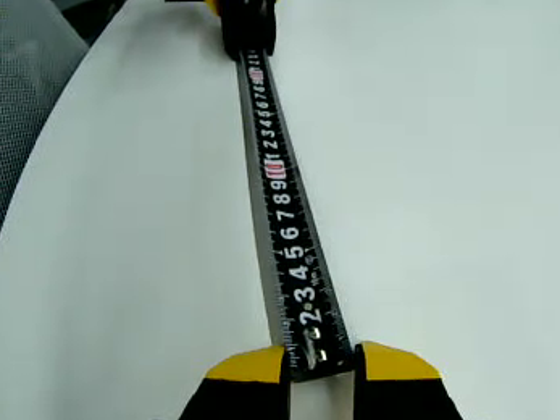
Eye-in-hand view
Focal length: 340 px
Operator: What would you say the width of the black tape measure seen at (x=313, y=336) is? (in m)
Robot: 0.026 m
